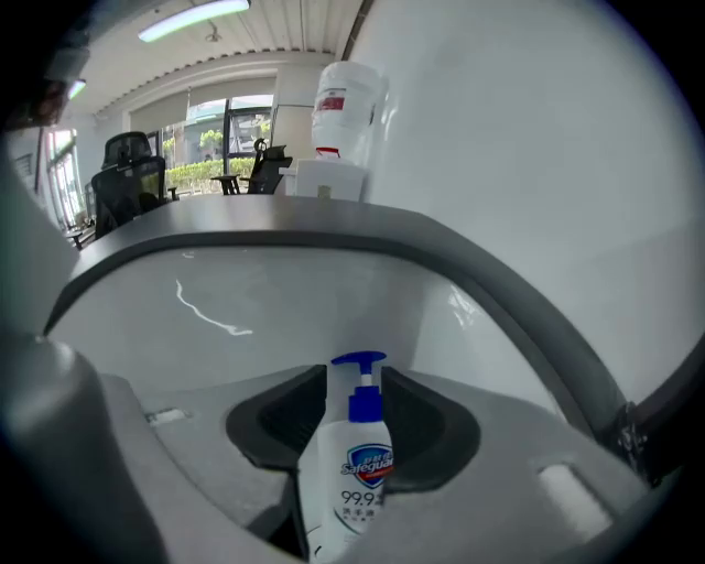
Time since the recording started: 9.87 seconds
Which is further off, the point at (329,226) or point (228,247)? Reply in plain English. Probably the point at (329,226).
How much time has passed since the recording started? 9.87 seconds have passed since the recording started.
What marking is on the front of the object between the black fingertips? It has a blue and red shield-shaped logo with the word Safeguard and the number 99.9 below it.
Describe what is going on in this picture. A fisheye camera looks past grey gripper parts with two black fingertips on either side of a white pump bottle with a blue top. Behind it is a room with black office chairs, a large upturned water jug and windows looking out on greenery.
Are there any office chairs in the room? Yes, there are black office chairs in the background.
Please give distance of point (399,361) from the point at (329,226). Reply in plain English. Close to 13 centimetres.
